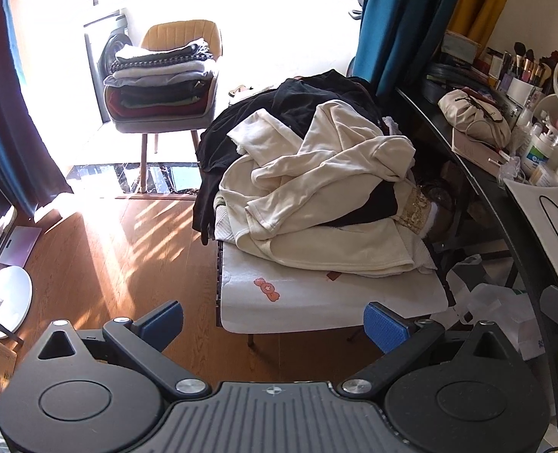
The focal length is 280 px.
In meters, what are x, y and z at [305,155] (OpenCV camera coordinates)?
(0.058, -0.158, 0.613)

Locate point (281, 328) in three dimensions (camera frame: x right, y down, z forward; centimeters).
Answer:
(0.5, 18.8, 50.4)

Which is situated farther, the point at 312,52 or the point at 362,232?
the point at 312,52

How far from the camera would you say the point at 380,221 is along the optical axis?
637 mm

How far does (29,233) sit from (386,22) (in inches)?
73.48

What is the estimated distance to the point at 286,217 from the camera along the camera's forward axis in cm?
59.8

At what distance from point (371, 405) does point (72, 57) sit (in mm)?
2184

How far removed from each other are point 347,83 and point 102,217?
4.087ft

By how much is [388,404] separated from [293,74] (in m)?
2.60

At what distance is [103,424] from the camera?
0.128ft

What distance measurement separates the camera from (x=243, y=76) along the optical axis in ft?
7.49

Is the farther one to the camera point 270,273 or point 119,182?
point 119,182

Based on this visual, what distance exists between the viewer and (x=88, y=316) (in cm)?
90.0

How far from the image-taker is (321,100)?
692 mm

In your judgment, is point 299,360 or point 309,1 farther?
point 309,1

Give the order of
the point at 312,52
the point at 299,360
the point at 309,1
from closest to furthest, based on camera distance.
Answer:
the point at 299,360
the point at 309,1
the point at 312,52

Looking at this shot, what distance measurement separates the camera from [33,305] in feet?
2.85

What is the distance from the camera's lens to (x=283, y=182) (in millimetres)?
629

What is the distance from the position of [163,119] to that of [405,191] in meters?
0.96

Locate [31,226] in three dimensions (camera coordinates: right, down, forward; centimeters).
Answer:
(-135.6, -1.3, 112.0)

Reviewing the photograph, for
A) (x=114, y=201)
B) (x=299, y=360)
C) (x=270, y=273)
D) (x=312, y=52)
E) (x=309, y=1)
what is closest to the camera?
(x=270, y=273)

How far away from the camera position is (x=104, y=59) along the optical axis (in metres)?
1.56

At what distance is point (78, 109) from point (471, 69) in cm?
224.4
